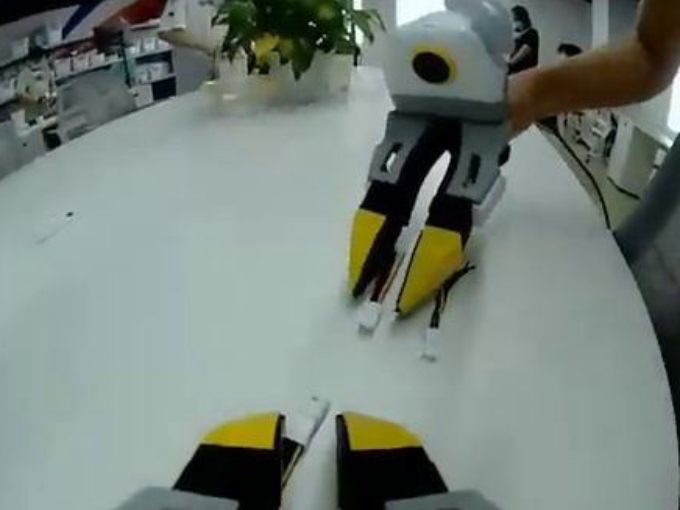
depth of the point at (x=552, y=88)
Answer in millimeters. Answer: roughly 205 millimeters
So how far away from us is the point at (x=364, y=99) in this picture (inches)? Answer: roughly 29.0 inches
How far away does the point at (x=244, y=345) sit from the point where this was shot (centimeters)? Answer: roughly 16.3 centimeters
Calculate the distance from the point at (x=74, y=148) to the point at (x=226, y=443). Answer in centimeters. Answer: roughly 85.2 centimeters
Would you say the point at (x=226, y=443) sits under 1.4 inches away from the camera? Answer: no
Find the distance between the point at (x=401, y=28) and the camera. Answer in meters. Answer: roughly 0.160 meters
